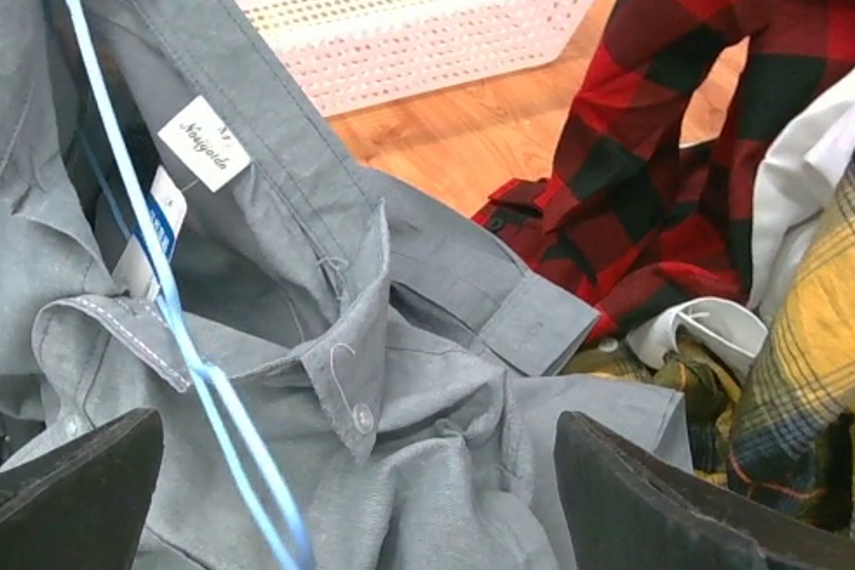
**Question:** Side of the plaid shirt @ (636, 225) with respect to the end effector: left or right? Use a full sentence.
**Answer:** Horizontally, the plaid shirt @ (636, 225) is offset from the gripper to the right.

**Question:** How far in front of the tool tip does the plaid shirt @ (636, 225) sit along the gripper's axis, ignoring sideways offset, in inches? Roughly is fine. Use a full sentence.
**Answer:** Looking down the gripper's axis, the fingertips are behind the plaid shirt @ (636, 225) by 10 inches.

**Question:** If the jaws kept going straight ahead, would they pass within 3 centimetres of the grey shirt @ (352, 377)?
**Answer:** No.

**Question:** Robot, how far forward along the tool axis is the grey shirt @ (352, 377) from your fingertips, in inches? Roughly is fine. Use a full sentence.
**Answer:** The along-axis distance from the fingertips to the grey shirt @ (352, 377) works out to 3 inches.

